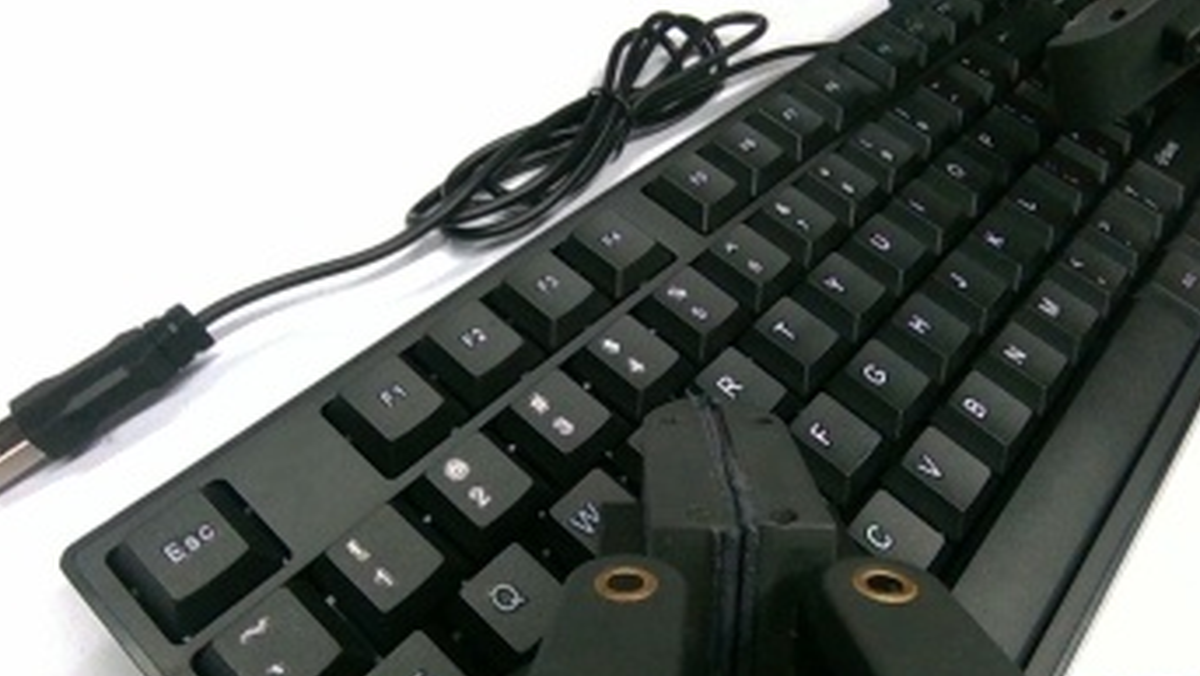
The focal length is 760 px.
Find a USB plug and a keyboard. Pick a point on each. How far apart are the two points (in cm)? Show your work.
USB plug: pixel (75, 404), depth ~ 13.6 cm
Keyboard: pixel (911, 267), depth ~ 16.8 cm
Difference across the image ~ 16.5 cm
Depth difference = 16.8 - 13.6 = 3.2 cm
Distance = sqrt(difference across the image**2 + depth difference**2) = sqrt(16.5**2 + 3.2**2) = 16.8 cm
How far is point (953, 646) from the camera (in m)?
0.062
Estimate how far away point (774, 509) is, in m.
0.081
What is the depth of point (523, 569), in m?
0.118
